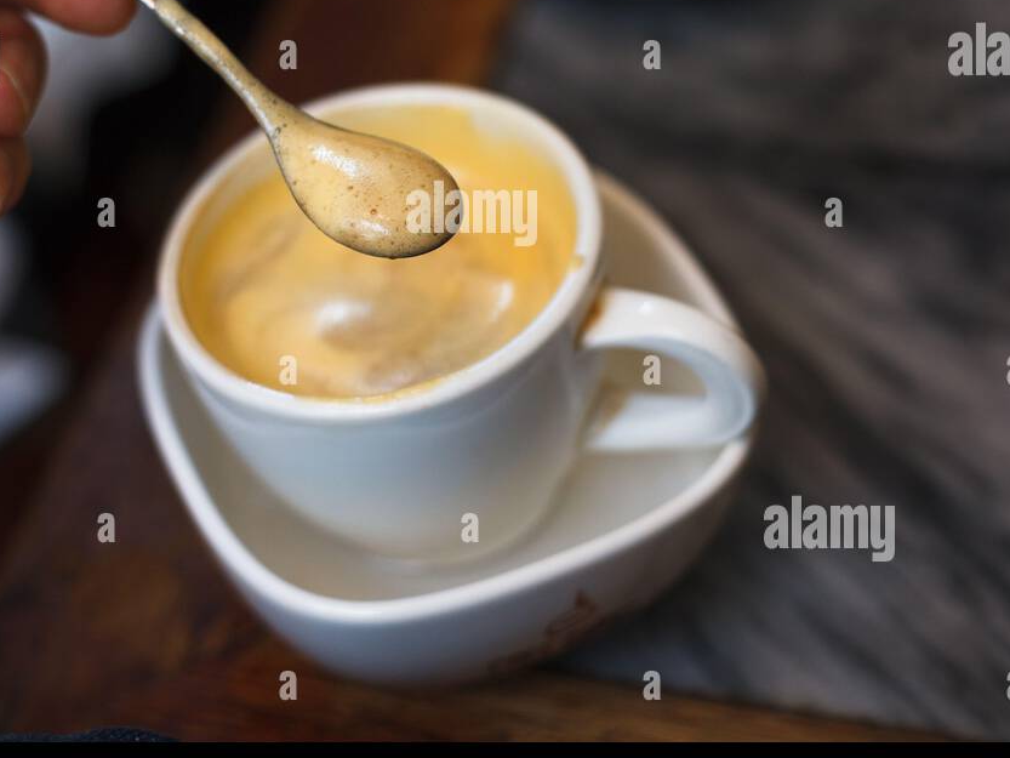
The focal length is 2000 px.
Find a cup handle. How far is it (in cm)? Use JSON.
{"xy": [685, 347], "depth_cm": 33.9}
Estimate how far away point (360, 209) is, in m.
0.351
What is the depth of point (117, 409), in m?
0.433
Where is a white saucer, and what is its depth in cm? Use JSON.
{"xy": [488, 593], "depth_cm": 33.3}
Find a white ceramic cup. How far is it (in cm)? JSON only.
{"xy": [471, 408], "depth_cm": 32.9}
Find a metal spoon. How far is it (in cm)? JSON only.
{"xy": [298, 140], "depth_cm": 35.9}
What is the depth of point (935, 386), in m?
0.420
